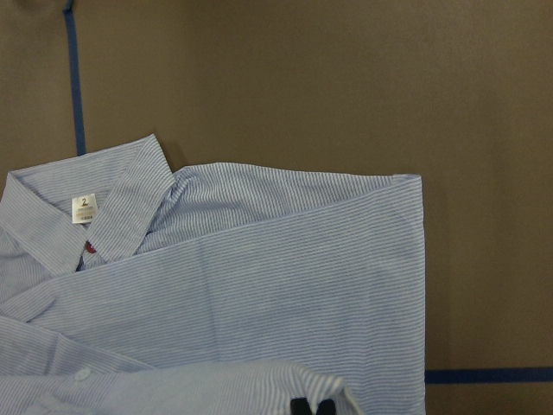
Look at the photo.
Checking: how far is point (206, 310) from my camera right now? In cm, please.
Roughly 32 cm from the viewpoint.
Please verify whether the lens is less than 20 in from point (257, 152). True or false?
True
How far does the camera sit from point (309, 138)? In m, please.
The depth is 0.31 m.
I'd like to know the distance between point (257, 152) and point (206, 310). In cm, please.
Approximately 13 cm.
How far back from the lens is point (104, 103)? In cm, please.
Around 36 cm.
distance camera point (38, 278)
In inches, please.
Its depth is about 15 in.
